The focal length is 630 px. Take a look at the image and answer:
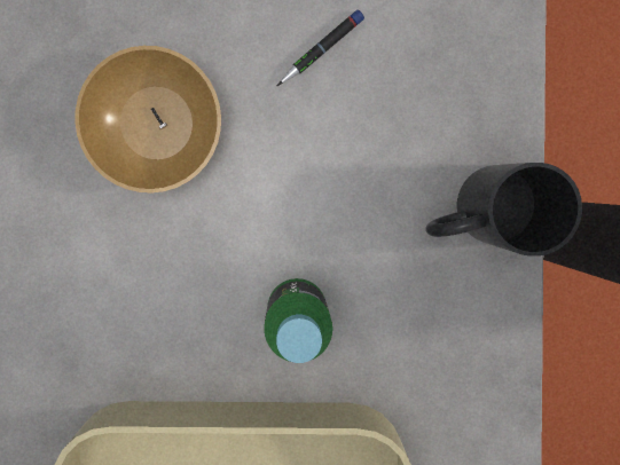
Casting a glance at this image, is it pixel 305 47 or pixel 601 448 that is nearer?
pixel 305 47

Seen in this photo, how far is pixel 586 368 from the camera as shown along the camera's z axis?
1444 mm

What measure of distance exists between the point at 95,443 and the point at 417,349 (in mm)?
281

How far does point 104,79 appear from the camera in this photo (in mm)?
482

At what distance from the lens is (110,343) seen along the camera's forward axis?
52.2 cm

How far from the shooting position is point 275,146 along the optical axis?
51.3cm

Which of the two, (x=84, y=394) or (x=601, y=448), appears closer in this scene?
(x=84, y=394)

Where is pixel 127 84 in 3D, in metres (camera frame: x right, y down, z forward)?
(-0.144, -0.118, 0.496)

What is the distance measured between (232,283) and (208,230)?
0.157 feet

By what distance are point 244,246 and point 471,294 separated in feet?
0.632

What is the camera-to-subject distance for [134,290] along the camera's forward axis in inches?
20.45

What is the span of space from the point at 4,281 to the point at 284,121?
0.874 ft

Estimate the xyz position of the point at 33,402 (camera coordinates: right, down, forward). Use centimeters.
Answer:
(-23.2, 14.3, 52.4)

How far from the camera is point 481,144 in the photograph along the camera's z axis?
51.9cm

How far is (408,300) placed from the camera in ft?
1.732

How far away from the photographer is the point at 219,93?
508 millimetres

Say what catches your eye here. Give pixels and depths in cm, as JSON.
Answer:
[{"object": "mug", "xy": [519, 209], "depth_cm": 52.0}, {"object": "bottle", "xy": [298, 321], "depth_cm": 41.6}, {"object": "pen", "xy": [323, 45], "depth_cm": 49.8}, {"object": "bowl", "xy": [132, 124], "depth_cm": 50.4}, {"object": "bolt", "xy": [159, 120], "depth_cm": 49.9}]

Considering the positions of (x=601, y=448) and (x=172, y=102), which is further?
(x=601, y=448)
